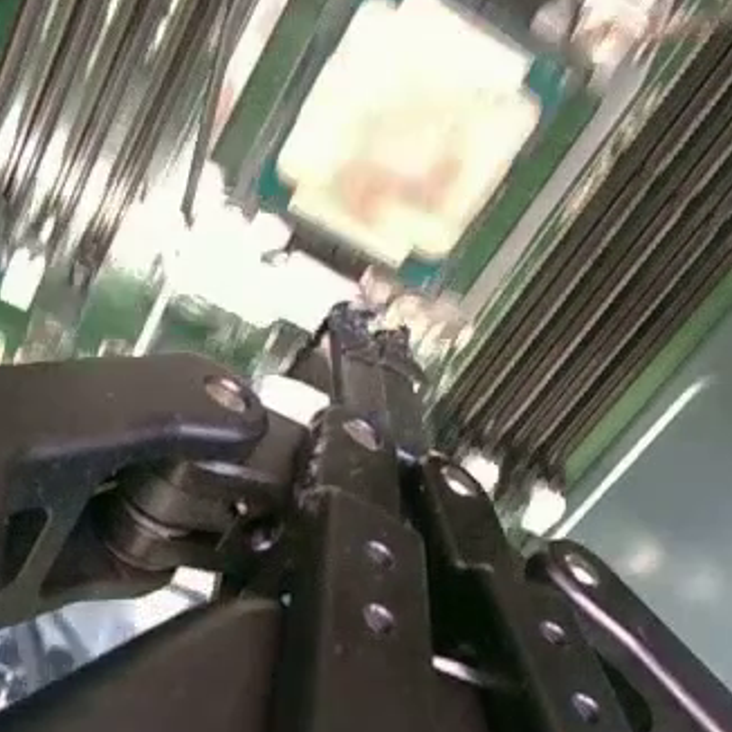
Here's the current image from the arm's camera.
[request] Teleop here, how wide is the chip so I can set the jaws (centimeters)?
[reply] Close to 4.2 centimetres.
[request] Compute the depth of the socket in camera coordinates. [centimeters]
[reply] I'd estimate 18.3 centimetres.
